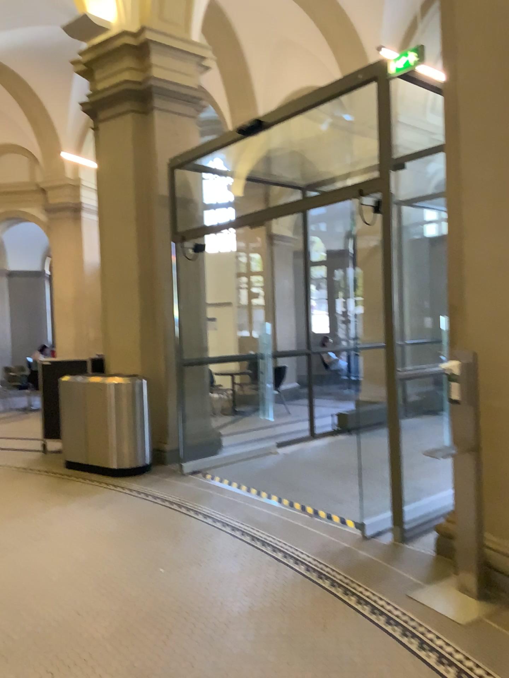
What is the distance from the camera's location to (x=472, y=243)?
10.8 feet

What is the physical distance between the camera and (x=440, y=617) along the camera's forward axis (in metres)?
2.89

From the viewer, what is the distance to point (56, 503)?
490cm

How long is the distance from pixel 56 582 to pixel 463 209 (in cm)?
333

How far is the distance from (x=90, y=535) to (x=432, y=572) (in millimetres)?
2430

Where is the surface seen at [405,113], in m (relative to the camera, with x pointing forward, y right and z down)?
(3.85, 1.04, -1.49)

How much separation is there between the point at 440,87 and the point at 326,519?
10.6 feet

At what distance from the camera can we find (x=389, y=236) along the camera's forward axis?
3799mm

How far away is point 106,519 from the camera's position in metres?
4.53

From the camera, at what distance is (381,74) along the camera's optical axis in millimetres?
3826

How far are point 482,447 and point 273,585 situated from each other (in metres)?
1.45

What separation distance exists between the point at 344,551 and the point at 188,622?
1.30 meters

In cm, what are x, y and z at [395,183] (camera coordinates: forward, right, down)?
(380, 95, -100)

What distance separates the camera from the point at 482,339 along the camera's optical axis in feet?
10.7

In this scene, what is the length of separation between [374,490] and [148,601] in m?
2.45

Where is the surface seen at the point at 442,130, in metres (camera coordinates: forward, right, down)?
(3.59, 1.20, -1.29)

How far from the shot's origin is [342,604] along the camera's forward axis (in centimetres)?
308

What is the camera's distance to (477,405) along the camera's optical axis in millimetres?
3059
